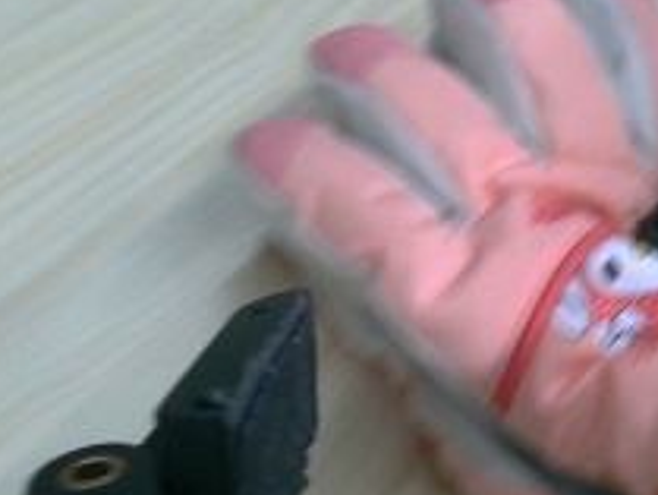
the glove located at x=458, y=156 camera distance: 5.8 in
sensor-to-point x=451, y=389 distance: 5.7 in
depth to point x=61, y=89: 8.4 in
